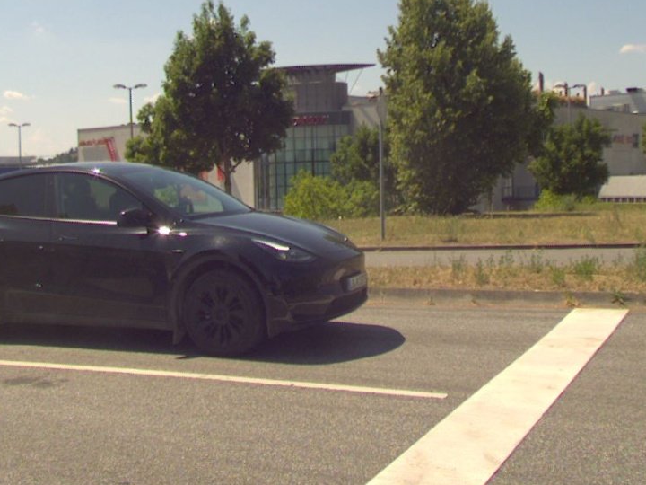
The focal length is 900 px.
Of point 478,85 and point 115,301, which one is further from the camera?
point 478,85

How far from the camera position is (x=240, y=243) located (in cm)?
738

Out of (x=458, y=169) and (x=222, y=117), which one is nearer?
(x=458, y=169)

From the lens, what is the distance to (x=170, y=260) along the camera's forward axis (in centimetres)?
745

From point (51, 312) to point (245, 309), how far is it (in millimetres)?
2033

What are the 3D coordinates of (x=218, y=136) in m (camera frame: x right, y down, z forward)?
(-3.98, -3.87, 33.41)

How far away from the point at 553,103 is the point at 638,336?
3033 cm

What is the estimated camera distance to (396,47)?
30377mm

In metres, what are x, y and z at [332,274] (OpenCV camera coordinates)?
(0.07, 0.26, 7.85)

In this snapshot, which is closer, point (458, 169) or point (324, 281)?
point (324, 281)

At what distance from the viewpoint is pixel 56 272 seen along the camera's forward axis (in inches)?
307

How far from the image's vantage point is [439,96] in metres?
28.7

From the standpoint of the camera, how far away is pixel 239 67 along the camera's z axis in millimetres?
33448

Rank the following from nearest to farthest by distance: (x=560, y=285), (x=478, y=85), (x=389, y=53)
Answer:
(x=560, y=285) → (x=478, y=85) → (x=389, y=53)

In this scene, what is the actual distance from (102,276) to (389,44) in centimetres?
2409

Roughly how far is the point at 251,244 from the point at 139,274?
38.2 inches

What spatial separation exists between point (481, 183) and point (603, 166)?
26182mm

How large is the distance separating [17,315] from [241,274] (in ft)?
7.98

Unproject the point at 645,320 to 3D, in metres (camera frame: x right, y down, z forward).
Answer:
(3.17, 0.73, 9.14)

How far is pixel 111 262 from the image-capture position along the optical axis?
301 inches

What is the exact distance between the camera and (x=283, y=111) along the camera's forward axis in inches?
1323

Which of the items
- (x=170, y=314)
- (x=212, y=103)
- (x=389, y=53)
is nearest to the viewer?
(x=170, y=314)

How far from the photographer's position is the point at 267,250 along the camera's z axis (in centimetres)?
739
